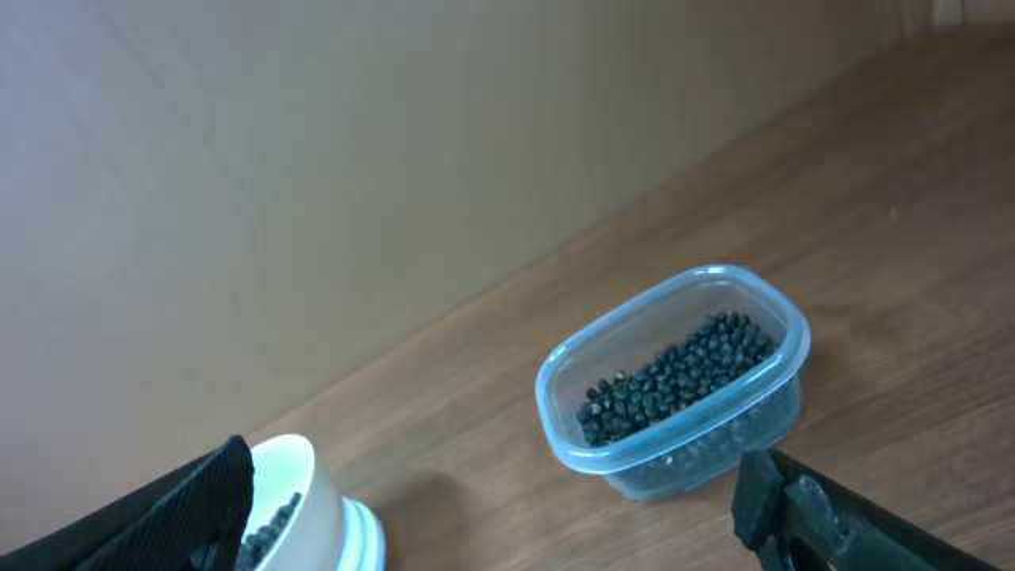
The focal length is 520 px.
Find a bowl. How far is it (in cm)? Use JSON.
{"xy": [671, 457], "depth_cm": 28.7}
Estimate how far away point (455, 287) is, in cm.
66.3
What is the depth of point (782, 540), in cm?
8.3
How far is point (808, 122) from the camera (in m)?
0.564
